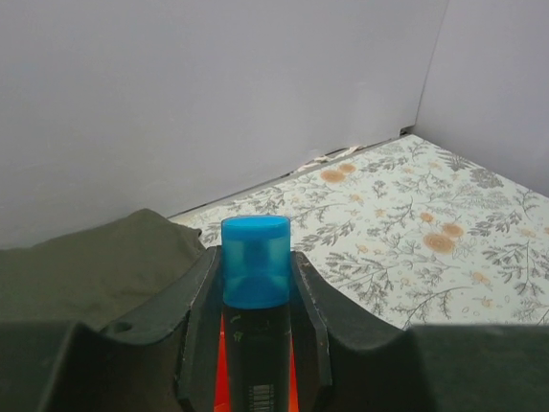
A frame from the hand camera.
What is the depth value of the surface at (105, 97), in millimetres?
Estimated at 429 mm.
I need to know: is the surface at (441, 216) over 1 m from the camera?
no
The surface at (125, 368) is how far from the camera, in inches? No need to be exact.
The camera is 2 in from the surface at (125, 368).
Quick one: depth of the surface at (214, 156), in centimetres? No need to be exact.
56 cm or so.
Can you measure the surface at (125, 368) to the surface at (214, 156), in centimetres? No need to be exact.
Just about 53 cm.
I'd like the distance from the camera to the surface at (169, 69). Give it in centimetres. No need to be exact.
46 cm.
